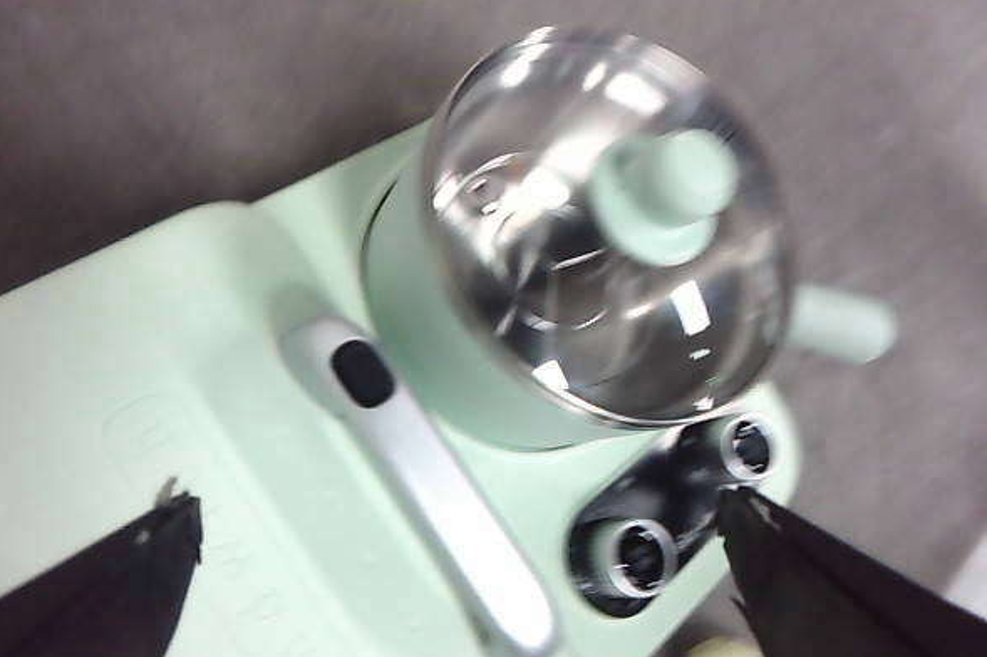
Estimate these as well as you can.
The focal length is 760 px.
If the gripper ignored the item closer to the image's bottom edge, which of the flat grill lid located at x=66, y=431 or the small steamer located at x=604, y=247 would it pick?
A. the flat grill lid B. the small steamer
B. the small steamer
Putting the small steamer located at x=604, y=247 and the flat grill lid located at x=66, y=431 in a lunchbox without changing their sideways order in the image, on which side does the small steamer located at x=604, y=247 end up: right or left?
A. left B. right
B. right
Would a robot be mistaken if it reported that the small steamer located at x=604, y=247 appears right of the flat grill lid located at x=66, y=431 in the camera image?
A. yes B. no
B. no
A caption banner slides in from one edge of the photo. From which edge, top or bottom, must it come to cover the small steamer located at x=604, y=247 before the flat grill lid located at x=66, y=431?
A. bottom B. top
B. top
